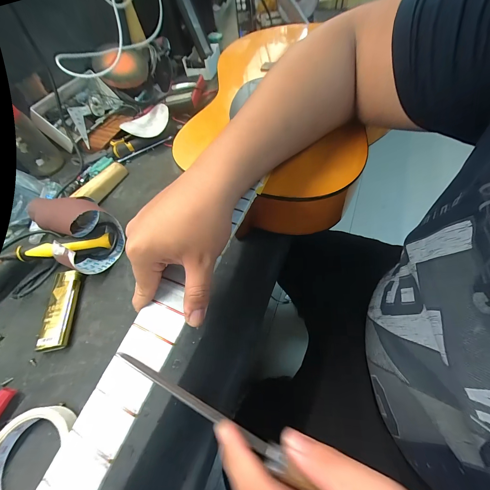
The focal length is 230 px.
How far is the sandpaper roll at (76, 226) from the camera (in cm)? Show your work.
Endpoints: (32, 221), (117, 221)
True span ≈ 13.1 cm
Apparent span = 117 − 32 = 85 px
Depth = focal length × true span / apparent span = 230 × 13.1 / 85 = 35.4 cm
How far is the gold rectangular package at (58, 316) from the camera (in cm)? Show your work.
Endpoints: (73, 270), (49, 351)
True span ≈ 11.8 cm
Apparent span = √((73 − 49)² + (351 − 270)²) = 84 px
Depth = focal length × true span / apparent span = 230 × 11.8 / 84 = 32.3 cm
